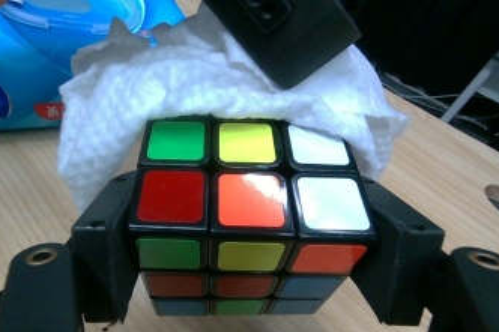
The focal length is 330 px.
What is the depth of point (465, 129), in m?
1.651
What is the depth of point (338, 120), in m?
0.092
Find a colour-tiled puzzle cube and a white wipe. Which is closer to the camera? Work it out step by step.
Colour-tiled puzzle cube: at (250, 226), depth ≈ 6.4 cm
White wipe: at (137, 83), depth ≈ 9.9 cm
Compare the depths: 6.4 < 9.9
Closer to the camera: colour-tiled puzzle cube
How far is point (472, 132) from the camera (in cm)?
164.4
